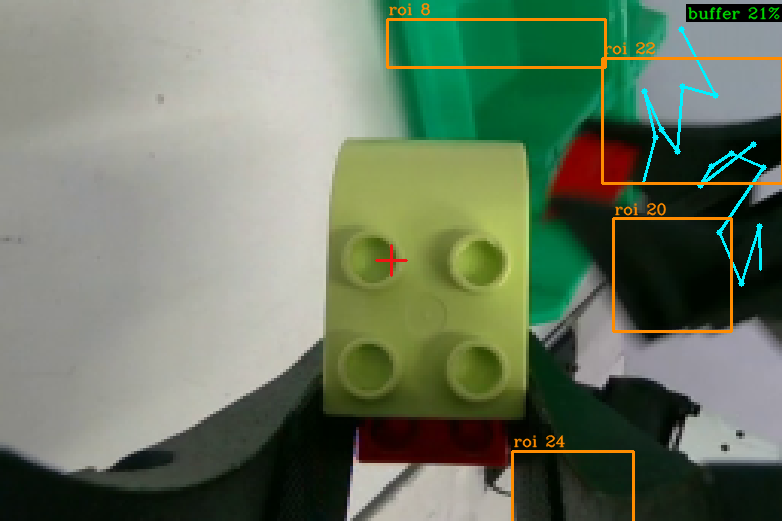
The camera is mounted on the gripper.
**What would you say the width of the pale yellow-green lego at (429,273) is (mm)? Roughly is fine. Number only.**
32

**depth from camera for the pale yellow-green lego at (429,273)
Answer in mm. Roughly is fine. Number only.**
105

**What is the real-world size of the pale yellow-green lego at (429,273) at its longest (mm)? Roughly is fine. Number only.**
45

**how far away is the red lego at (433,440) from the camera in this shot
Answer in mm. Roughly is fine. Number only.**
118

